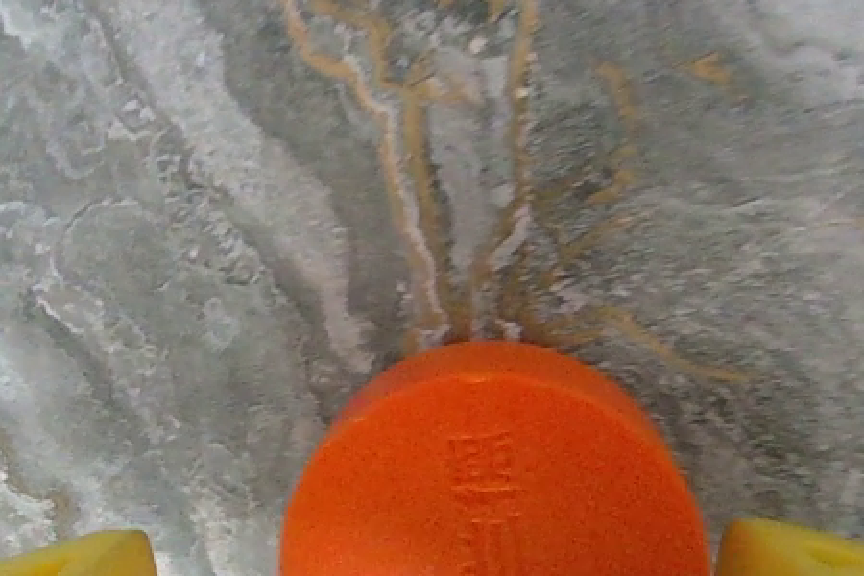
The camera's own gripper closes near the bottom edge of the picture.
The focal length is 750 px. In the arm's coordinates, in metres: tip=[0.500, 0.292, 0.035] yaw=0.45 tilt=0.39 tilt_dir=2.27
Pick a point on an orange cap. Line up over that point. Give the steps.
Orange cap: pixel (494, 553)
Going straight down, the gripper lands at: (437, 561)
Gap right in the image ≈ 0.008 m
Gap up in the image ≈ 0.006 m
Image right, in the arm's axes = (cos(yaw), sin(yaw)) = (cos(0.45), sin(0.45)) = (0.900, 0.435)
Image up, in the arm's axes = (-sin(yaw), cos(yaw)) = (-0.435, 0.900)
Move = gap right · image right + gap up · image up = 0.008 · (0.900, 0.435) + 0.006 · (-0.435, 0.900) = (0.005, 0.009) m
New position = tip + move = (0.500, 0.292) + (0.005, 0.009) = (0.505, 0.301) m
Length of the move = √(0.005² + 0.009²) = 0.010 m
Lined up to begin with (within 0.02 m)? 0.010 < 0.02, so yes
